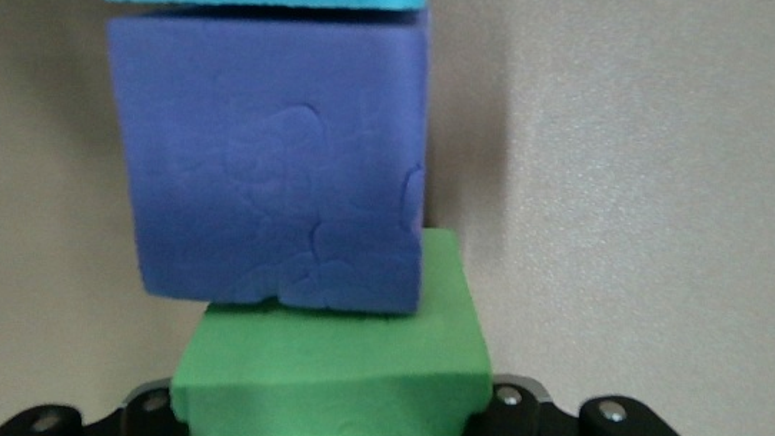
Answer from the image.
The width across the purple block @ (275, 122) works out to 6 centimetres.
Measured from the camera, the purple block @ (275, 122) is 10 centimetres away.
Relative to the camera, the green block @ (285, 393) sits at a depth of 10 centimetres.
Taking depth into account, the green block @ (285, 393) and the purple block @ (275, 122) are 5 centimetres apart.
